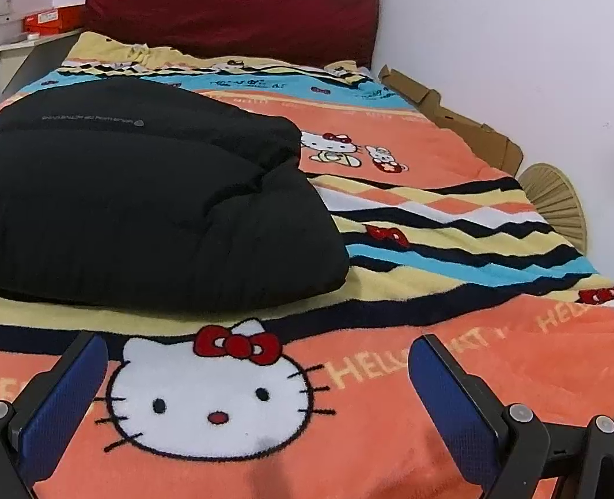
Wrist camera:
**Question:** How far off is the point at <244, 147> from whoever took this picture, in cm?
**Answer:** About 36.1 cm.

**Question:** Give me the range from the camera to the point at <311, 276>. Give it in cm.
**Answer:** About 30.1 cm.

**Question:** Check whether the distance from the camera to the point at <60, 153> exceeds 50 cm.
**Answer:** No.

